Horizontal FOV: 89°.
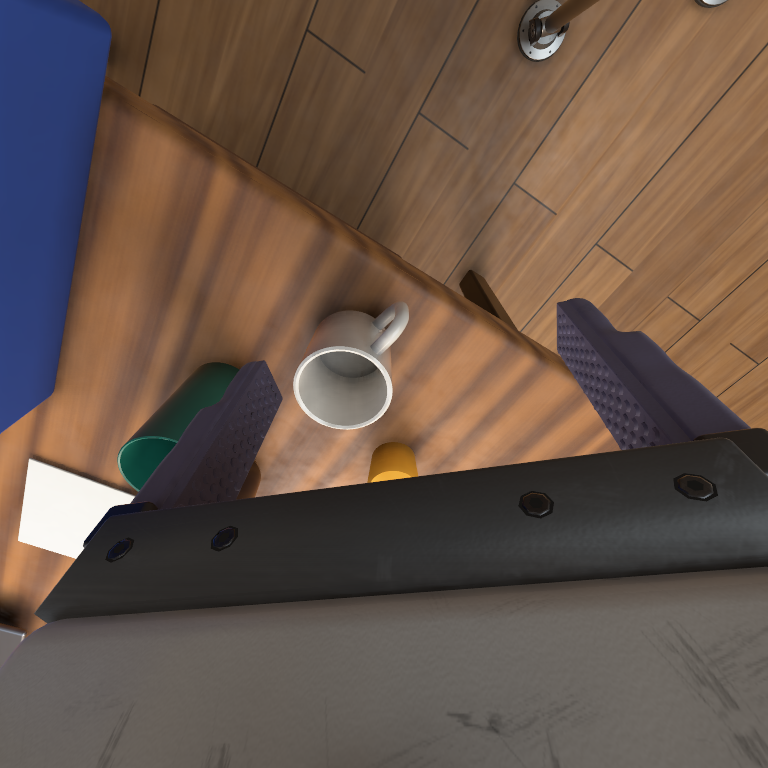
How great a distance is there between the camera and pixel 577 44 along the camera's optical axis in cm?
82.0

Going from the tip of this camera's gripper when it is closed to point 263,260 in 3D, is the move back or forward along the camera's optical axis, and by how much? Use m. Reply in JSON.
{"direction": "forward", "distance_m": 0.182}

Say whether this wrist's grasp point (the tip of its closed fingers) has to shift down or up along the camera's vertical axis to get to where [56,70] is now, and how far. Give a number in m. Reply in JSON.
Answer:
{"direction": "up", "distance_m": 0.171}

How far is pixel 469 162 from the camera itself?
93.9 centimetres

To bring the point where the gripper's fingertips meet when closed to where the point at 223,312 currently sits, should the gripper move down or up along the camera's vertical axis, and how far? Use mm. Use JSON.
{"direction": "up", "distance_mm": 55}

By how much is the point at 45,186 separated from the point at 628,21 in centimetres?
109.1

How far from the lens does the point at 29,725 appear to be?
0.156ft

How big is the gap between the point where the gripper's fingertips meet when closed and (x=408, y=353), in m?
0.23

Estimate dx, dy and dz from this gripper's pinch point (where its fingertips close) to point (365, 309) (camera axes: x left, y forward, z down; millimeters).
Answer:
(26, 204, -57)

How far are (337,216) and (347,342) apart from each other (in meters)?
0.83

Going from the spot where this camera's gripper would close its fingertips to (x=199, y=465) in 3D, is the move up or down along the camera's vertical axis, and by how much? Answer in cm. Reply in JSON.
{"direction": "down", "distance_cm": 3.4}

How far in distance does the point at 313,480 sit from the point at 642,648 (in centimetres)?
45.8

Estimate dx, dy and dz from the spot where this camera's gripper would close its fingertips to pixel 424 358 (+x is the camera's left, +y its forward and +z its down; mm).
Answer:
(-31, 229, -14)

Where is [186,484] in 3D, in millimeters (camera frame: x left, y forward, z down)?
(52, 102, 26)

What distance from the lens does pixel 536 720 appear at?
37mm

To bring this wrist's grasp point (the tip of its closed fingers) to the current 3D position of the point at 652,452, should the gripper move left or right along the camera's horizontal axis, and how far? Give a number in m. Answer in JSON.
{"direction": "right", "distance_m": 0.032}

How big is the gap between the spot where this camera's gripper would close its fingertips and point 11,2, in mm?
257

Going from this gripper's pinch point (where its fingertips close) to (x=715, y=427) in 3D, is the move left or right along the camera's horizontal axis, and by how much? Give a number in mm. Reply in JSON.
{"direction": "right", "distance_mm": 55}

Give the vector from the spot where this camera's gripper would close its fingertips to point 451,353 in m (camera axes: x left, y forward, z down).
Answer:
(-0.057, 0.226, -0.018)

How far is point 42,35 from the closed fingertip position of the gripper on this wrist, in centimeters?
26.7
